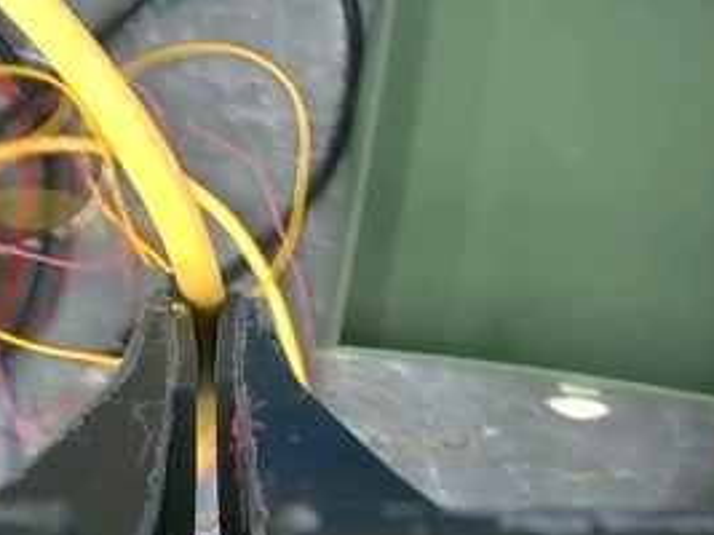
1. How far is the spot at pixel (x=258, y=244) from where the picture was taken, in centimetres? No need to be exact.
41 centimetres
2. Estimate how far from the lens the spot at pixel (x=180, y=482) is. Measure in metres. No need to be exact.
0.09 metres
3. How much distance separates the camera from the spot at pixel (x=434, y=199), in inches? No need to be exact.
17 inches
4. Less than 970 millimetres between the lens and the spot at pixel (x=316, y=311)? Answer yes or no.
yes
